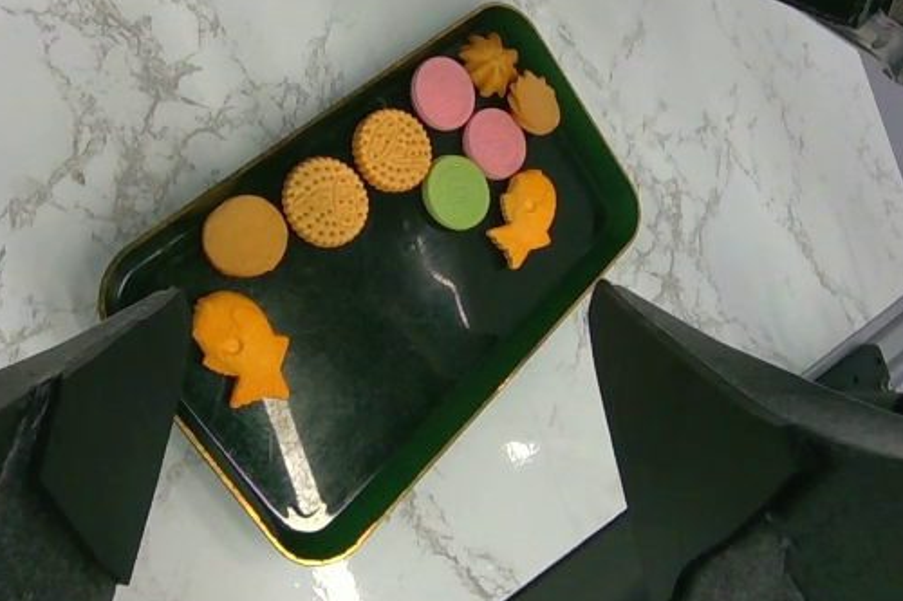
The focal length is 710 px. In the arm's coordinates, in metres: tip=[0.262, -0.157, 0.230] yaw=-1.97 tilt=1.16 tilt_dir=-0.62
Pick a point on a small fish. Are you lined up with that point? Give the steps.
Small fish: at (235, 338)
Spot straight below the gripper: (182, 348)
Error right in the picture ≈ 0.021 m
Error up in the picture ≈ 0.004 m
Picture right, in the arm's axes = (cos(yaw), sin(yaw)) = (cos(-1.97), sin(-1.97)) = (-0.389, -0.921)
Picture up, in the arm's axes = (-sin(yaw), cos(yaw)) = (0.921, -0.389)
Move = error right × picture right + error up × picture up = 0.021 × (-0.389, -0.921) + 0.004 × (0.921, -0.389) = (-0.004, -0.021) m
Goal = tip + move = (0.262, -0.157) + (-0.004, -0.021) = (0.258, -0.178) m
Length of the move = √((-0.004)² + (-0.021)²) = 0.021 m
Lined up (within 0.02 m)? 0.021 ≥ 0.02, so no
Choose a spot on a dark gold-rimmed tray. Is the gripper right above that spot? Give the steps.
Dark gold-rimmed tray: at (409, 322)
Spot straight below the gripper: (182, 348)
Error right in the picture ≈ 0.124 m
Error up in the picture ≈ 0.018 m
Picture right, in the arm's axes = (cos(yaw), sin(yaw)) = (cos(-1.97), sin(-1.97)) = (-0.389, -0.921)
Picture up, in the arm's axes = (-sin(yaw), cos(yaw)) = (0.921, -0.389)
Move = error right × picture right + error up × picture up = 0.124 × (-0.389, -0.921) + 0.018 × (0.921, -0.389) = (-0.032, -0.121) m
Goal = tip + move = (0.262, -0.157) + (-0.032, -0.121) = (0.230, -0.278) m
Length of the move = √((-0.032)² + (-0.121)²) = 0.125 m
Lined up (within 0.02 m)? 0.125 ≥ 0.02, so no
